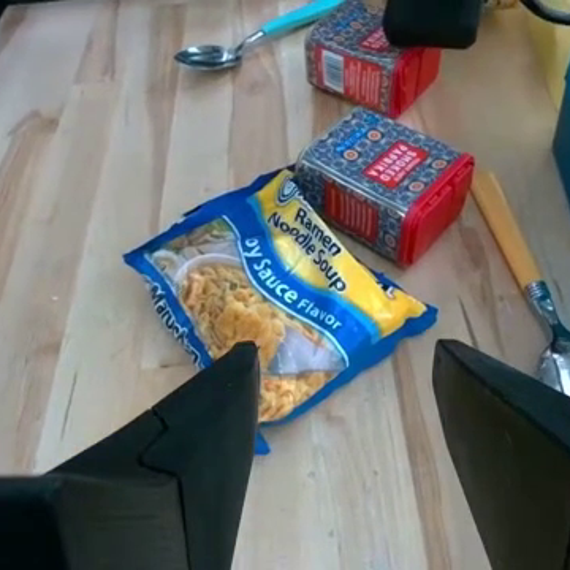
Which side of the blue ramen packet at pixel (265, 301), left or right from the camera's view, can a gripper come in from sideways with no risk of bumping the yellow-handled spoon at pixel (526, 262)?
=> left
If the yellow-handled spoon at pixel (526, 262) were nudged slightly to the right from the camera's view, would the yellow-handled spoon at pixel (526, 262) and the blue ramen packet at pixel (265, 301) end up closer together or further apart?
=> further apart
